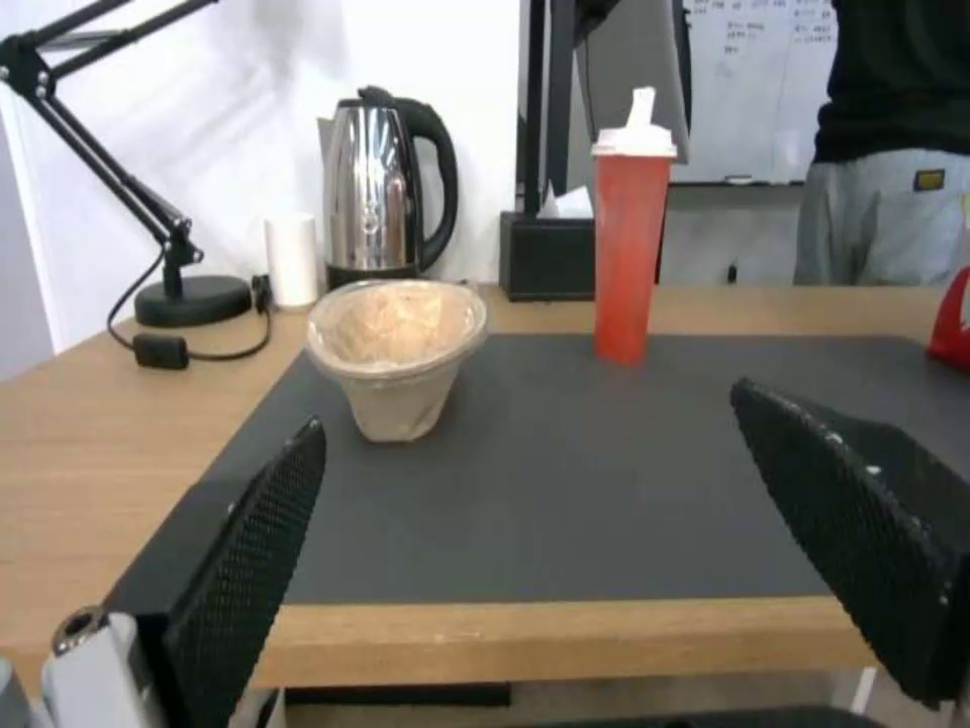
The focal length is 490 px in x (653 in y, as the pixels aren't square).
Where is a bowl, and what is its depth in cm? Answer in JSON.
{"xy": [392, 340], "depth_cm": 49.6}
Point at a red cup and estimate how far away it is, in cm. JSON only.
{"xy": [632, 183], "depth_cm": 49.6}
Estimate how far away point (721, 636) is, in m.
0.242
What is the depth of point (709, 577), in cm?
27.4
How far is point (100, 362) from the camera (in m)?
0.540
